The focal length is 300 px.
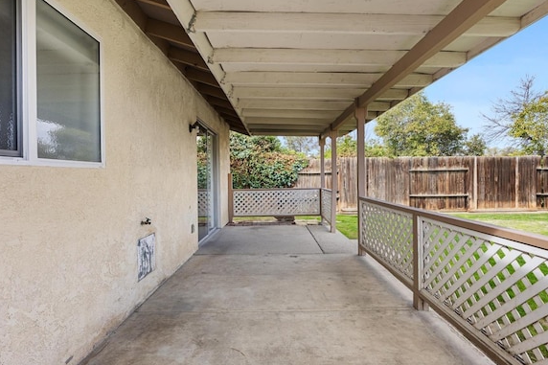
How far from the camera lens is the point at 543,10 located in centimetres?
238

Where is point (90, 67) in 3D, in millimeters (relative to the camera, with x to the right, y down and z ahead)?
(-1415, -889, 2326)

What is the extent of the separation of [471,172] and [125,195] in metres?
11.0

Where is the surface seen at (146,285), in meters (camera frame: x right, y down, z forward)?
(-1.36, 1.10, 3.24)

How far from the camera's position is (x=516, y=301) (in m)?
1.82

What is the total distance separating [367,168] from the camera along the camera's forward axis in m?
10.4

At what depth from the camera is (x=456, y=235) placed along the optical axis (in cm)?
252

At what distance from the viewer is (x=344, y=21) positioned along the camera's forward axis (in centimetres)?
264

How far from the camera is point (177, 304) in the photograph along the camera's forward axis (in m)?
3.12

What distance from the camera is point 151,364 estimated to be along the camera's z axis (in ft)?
7.01

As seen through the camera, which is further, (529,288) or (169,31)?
(169,31)

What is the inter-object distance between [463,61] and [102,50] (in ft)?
12.4

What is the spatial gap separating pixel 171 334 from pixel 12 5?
2.47 meters

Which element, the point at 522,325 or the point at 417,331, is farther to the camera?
the point at 417,331

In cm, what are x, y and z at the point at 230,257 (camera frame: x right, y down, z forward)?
(-71, 123, 496)

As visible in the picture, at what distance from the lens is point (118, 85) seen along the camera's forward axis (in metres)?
2.69

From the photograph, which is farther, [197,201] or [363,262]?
[197,201]

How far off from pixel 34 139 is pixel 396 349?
281cm

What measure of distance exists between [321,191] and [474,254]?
258 inches

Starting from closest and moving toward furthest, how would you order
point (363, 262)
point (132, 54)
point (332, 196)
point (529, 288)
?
point (529, 288) → point (132, 54) → point (363, 262) → point (332, 196)

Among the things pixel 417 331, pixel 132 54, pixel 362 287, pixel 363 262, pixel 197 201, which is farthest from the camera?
pixel 197 201

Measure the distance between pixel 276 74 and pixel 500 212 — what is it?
986 cm

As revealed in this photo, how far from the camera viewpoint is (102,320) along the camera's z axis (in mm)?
2419
